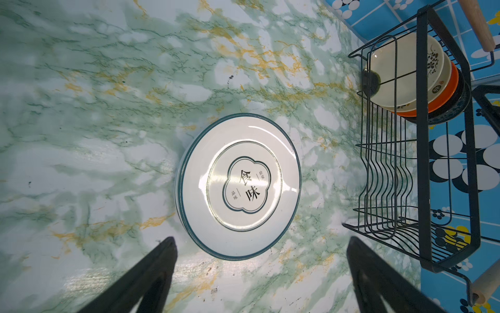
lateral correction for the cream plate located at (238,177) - Left by 0.027 m.
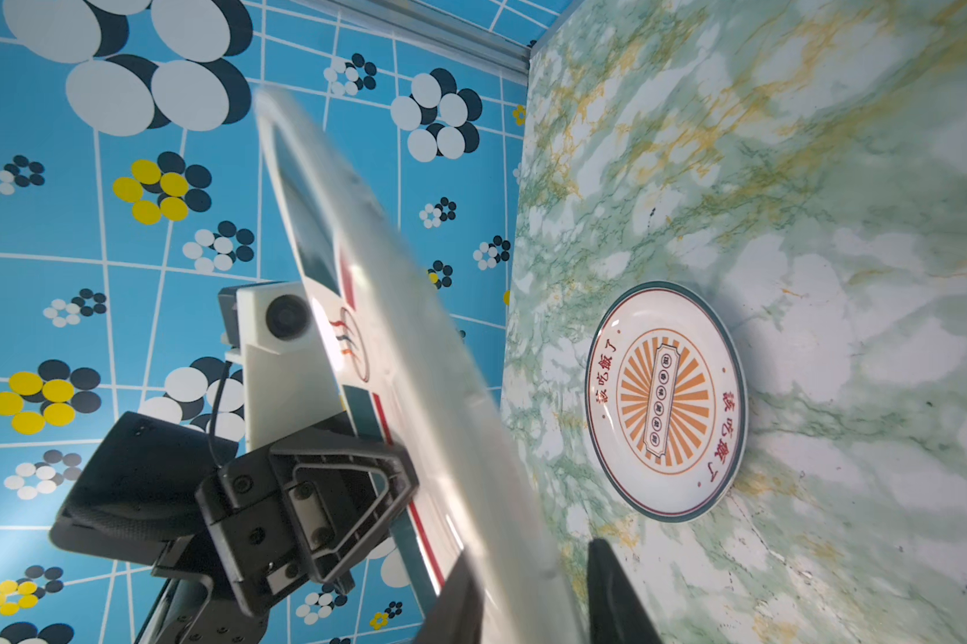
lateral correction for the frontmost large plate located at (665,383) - Right by 0.112 m.
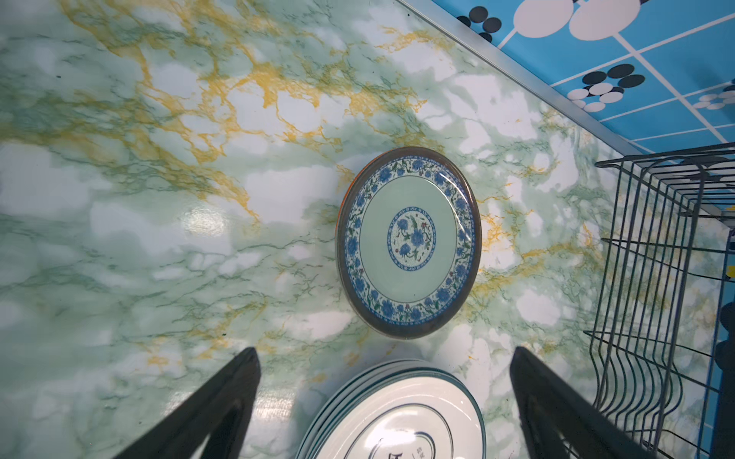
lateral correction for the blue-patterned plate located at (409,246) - Right by 0.028 m.
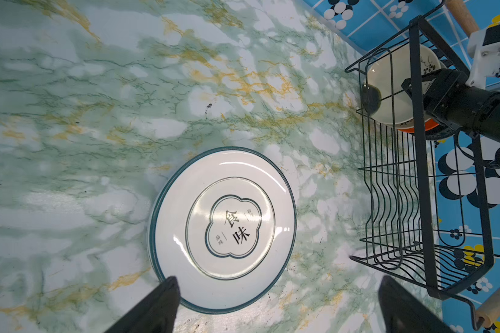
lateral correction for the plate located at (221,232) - Left by 0.065 m.
